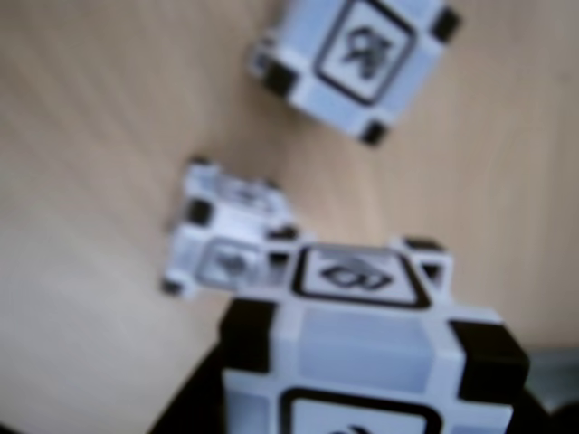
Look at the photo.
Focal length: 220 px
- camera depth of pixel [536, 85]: 13.4 centimeters
